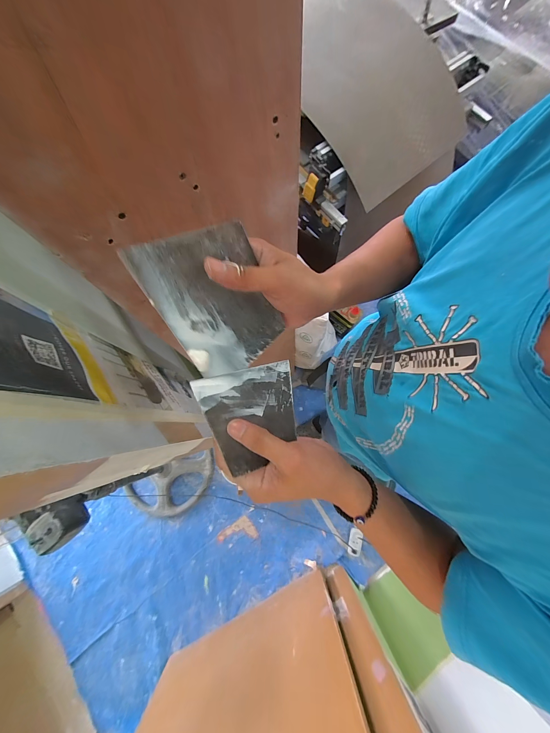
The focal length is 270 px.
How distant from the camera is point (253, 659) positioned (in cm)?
105.7

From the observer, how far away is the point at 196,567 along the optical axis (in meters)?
1.35

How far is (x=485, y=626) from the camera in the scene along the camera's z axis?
0.755 feet

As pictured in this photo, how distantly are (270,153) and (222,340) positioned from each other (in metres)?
0.26

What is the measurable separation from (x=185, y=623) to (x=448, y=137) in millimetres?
2118

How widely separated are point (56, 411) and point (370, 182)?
0.85 m

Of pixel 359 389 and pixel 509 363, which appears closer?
pixel 509 363

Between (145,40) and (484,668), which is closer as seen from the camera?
(145,40)

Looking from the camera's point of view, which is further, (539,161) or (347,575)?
(347,575)

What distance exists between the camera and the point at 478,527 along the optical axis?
21.2 centimetres

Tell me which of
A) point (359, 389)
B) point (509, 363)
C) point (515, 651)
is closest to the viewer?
point (509, 363)

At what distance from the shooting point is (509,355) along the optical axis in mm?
185

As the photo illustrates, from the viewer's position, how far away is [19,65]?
0.17 metres

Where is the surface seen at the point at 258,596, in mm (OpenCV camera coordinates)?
(-82, 1114, 1284)

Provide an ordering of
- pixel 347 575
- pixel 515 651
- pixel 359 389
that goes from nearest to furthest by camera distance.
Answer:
1. pixel 515 651
2. pixel 359 389
3. pixel 347 575

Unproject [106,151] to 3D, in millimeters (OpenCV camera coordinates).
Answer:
(-147, -188, 232)

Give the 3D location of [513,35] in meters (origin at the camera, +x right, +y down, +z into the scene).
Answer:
(1.152, -1.600, 1.284)

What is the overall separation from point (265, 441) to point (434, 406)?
158 millimetres

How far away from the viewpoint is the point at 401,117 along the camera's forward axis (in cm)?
72.5

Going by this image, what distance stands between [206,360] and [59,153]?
0.663 ft

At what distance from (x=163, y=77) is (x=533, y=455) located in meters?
0.40

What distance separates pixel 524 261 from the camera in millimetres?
190

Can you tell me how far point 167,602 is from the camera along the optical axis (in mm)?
1281
